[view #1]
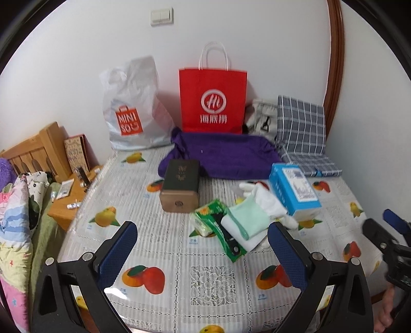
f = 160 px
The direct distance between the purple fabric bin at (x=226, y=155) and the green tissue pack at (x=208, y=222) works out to 28 cm.
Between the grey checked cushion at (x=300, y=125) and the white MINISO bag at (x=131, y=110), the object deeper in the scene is the grey checked cushion.
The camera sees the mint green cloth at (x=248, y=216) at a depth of 26 cm.
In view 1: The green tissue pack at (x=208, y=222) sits 30 cm from the camera.
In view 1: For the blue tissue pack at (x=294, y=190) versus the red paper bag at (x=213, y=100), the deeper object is the red paper bag.
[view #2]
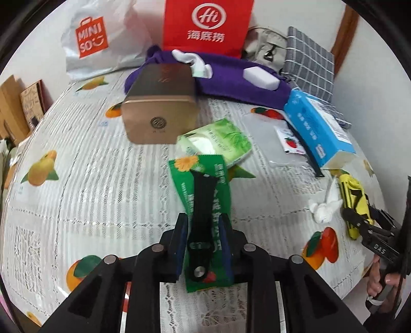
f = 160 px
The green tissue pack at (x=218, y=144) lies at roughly 17 cm from the camera.
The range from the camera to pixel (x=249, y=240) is 14 cm.
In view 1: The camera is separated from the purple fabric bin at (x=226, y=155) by 51 cm.
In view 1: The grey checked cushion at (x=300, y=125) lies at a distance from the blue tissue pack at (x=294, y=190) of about 32 cm.
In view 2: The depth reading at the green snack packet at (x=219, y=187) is 13 cm.
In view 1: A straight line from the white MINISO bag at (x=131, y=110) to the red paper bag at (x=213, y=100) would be 27 cm long.
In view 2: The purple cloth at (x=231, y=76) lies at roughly 33 cm from the camera.
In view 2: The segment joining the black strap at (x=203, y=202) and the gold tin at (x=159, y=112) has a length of 10 cm.
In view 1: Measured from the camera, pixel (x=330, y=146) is 62 cm away.
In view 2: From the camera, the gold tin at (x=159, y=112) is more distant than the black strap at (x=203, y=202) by 2 cm.
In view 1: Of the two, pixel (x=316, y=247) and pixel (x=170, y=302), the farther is pixel (x=316, y=247).
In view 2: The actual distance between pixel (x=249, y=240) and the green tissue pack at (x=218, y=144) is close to 10 cm.
